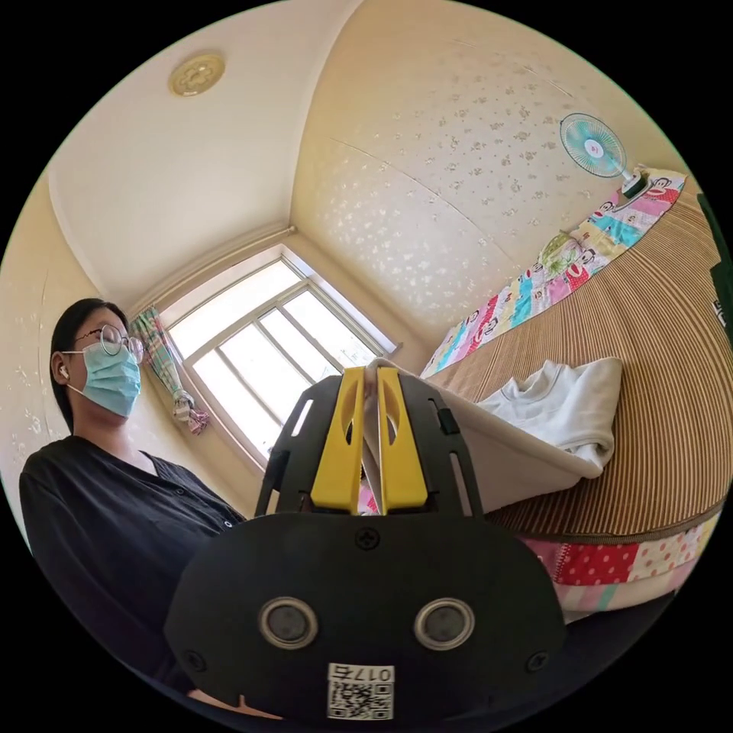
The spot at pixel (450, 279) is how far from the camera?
about 189.7 centimeters
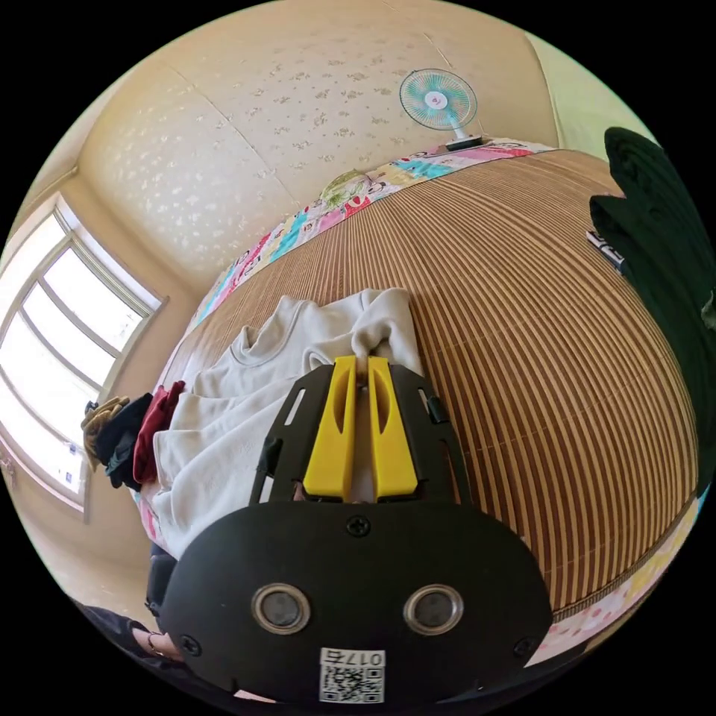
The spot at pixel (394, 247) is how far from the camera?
about 37.2 centimeters
